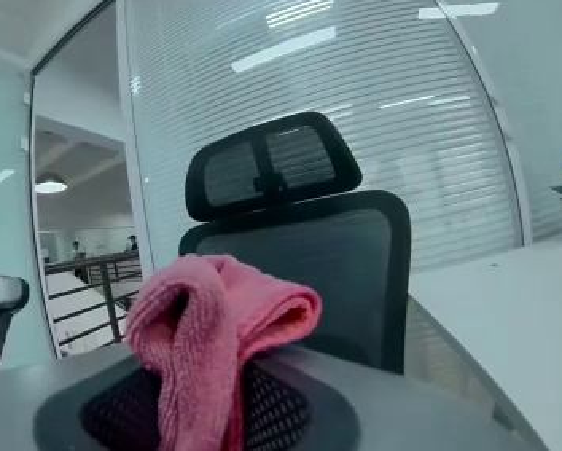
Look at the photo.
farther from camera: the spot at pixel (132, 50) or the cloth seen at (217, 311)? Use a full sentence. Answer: For the spot at pixel (132, 50) versus the cloth seen at (217, 311), the deeper object is the spot at pixel (132, 50).
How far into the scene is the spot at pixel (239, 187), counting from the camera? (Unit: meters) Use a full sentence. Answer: The spot at pixel (239, 187) appears at a camera distance of 0.515 meters.
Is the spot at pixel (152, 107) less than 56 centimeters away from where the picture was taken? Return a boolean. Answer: false
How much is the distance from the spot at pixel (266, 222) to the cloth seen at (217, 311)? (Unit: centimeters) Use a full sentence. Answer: The distance separating the spot at pixel (266, 222) and the cloth seen at (217, 311) is roughly 50.5 centimeters.
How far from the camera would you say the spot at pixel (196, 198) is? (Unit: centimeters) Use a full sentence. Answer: The spot at pixel (196, 198) sits 48.8 centimeters from the camera.
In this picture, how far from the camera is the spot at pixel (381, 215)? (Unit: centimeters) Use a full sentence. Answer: The z-distance from the camera to the spot at pixel (381, 215) is 52.6 centimeters.
